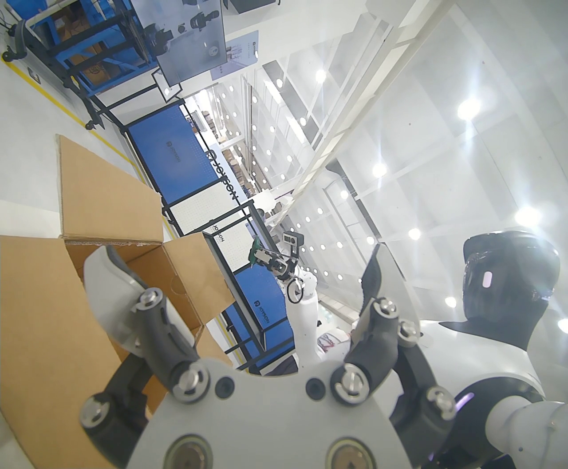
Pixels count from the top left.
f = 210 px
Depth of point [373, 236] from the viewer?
5.73 m.
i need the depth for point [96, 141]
2.26 m.
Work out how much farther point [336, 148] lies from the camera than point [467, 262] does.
5.03 m.
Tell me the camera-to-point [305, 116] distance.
5.17 m.
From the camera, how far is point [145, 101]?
2.98 m.
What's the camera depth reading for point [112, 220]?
0.28 m.
